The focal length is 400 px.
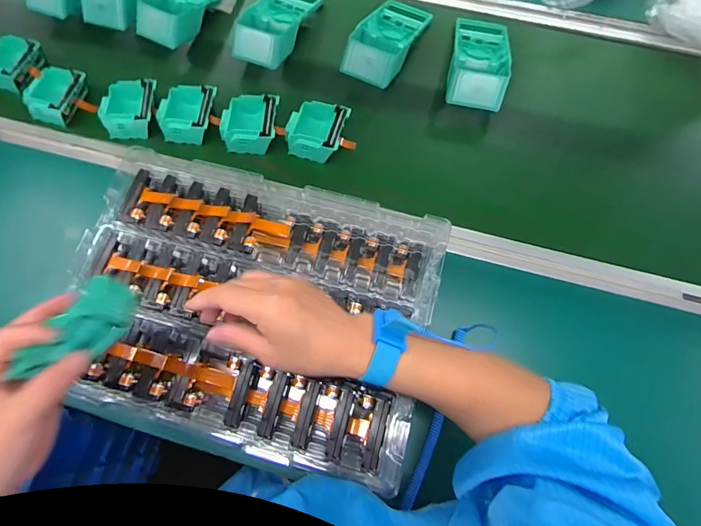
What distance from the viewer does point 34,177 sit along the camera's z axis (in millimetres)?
611

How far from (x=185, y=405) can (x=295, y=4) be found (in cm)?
63.9

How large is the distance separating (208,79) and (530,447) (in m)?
0.645

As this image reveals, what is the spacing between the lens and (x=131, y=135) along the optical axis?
0.559 meters

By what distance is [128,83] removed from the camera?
564 millimetres

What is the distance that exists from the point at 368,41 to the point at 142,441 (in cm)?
72.6

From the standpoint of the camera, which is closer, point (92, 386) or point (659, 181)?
point (92, 386)

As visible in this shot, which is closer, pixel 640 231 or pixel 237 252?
pixel 237 252

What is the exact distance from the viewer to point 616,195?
0.791 meters

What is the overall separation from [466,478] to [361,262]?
0.226 meters

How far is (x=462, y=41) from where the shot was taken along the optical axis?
641mm

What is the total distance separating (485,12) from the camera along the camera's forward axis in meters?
0.708

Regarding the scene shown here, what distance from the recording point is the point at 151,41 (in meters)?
0.622

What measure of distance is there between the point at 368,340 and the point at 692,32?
0.760m

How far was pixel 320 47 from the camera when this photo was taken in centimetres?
64.3

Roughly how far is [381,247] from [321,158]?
18.3 cm

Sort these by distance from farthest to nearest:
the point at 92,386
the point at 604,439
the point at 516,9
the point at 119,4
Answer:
the point at 516,9 > the point at 119,4 > the point at 92,386 > the point at 604,439

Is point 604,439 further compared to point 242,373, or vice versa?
point 242,373

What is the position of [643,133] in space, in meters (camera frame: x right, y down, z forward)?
(0.548, -0.244, 0.772)

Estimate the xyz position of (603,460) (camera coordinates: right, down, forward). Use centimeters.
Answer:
(17.8, 14.0, 29.0)

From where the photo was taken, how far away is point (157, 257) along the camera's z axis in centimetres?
42.1

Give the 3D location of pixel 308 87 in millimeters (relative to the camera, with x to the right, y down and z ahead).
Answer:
(-68, -276, 624)

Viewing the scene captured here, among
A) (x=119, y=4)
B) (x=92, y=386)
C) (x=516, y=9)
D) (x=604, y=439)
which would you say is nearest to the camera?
(x=604, y=439)
